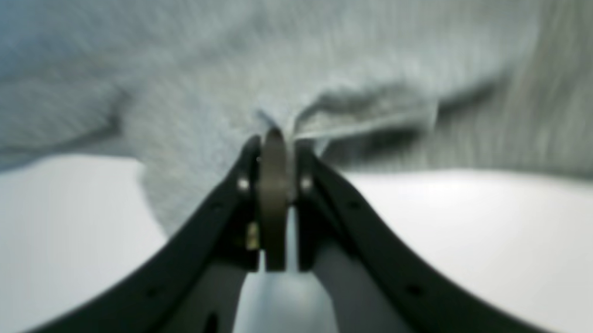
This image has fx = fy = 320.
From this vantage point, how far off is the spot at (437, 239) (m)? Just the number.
0.146
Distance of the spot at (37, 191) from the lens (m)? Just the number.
0.211
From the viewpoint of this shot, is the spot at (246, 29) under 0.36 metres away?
yes
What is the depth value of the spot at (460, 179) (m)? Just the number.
0.143
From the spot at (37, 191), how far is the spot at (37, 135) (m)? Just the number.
0.044
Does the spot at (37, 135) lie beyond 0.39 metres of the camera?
no
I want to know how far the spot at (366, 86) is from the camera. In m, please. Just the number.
0.141
